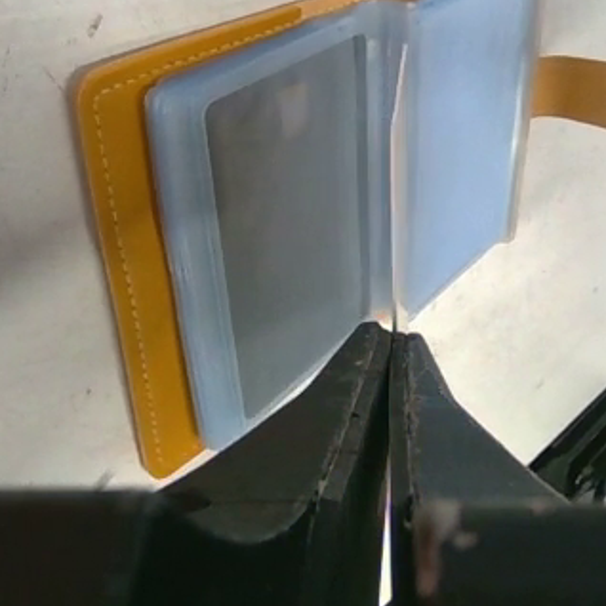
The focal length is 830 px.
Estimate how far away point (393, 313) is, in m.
0.26
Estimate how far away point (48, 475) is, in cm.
17.8
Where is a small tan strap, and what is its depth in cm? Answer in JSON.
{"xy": [587, 90], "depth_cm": 27.2}
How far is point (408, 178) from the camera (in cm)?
23.2
